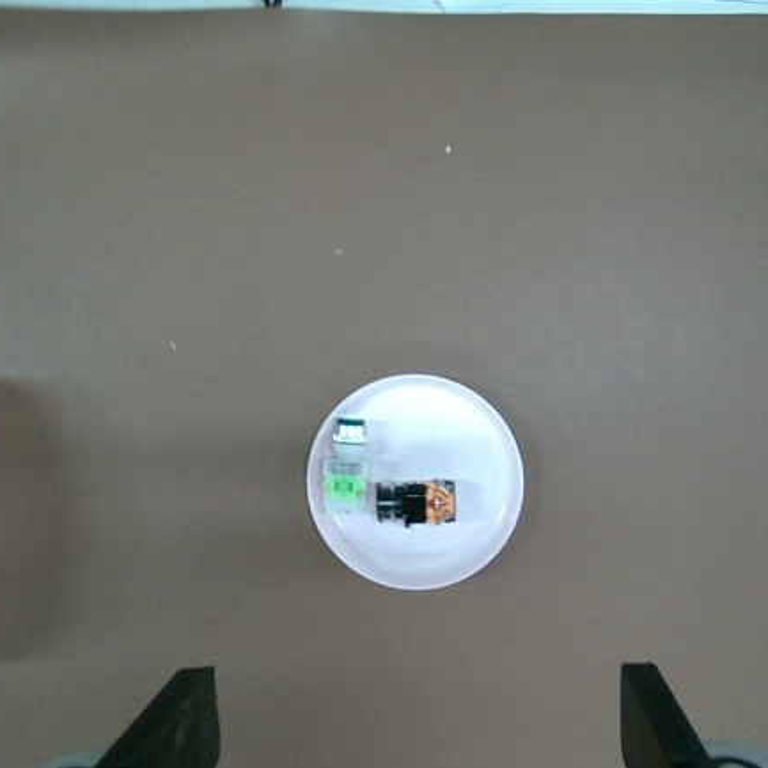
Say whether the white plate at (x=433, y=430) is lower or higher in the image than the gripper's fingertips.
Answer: higher
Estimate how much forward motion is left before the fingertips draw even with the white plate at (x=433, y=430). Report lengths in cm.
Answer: 43.7
